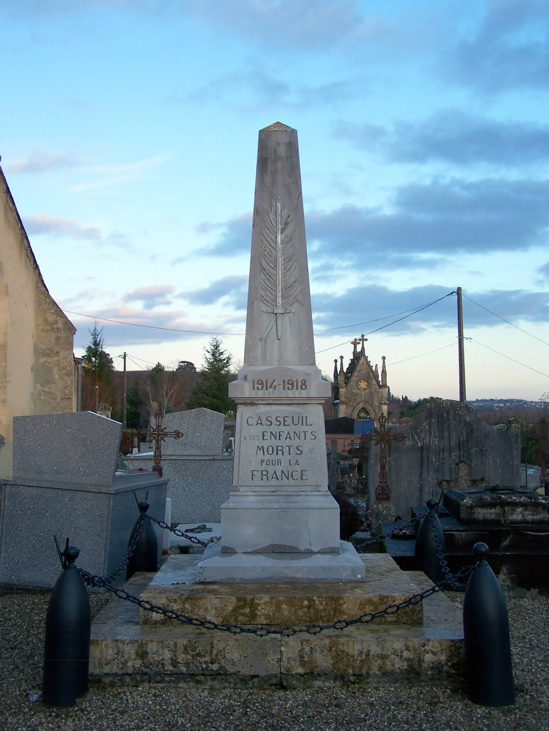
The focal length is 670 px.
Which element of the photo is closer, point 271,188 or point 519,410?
point 271,188

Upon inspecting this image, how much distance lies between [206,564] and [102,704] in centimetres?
127

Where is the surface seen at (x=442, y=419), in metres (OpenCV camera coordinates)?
(2.92, 0.94, 11.53)

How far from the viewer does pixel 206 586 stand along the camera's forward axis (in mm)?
4715

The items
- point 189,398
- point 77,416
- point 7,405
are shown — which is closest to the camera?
point 77,416

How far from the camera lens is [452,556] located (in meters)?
6.44

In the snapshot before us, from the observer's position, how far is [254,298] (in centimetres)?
556

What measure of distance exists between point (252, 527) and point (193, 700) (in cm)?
147

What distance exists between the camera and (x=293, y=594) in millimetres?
4461

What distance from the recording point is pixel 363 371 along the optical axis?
50.3 m

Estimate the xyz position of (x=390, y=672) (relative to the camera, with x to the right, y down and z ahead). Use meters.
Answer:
(0.70, 1.87, 4.04)

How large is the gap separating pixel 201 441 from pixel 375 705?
823 centimetres

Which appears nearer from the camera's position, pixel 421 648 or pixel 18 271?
pixel 421 648

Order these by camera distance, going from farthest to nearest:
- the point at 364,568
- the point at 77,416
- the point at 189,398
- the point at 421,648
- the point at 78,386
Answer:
the point at 189,398, the point at 78,386, the point at 77,416, the point at 364,568, the point at 421,648

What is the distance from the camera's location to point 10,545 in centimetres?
638

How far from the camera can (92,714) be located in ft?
12.0

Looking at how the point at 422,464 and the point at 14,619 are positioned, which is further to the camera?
the point at 422,464

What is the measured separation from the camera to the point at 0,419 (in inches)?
412

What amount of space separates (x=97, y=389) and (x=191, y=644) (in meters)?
36.9

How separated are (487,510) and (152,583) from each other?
3.59 metres

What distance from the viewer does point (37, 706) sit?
3.75m

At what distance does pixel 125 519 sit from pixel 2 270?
6.29 m

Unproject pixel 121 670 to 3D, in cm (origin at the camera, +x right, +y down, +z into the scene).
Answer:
(-93, 185, 404)
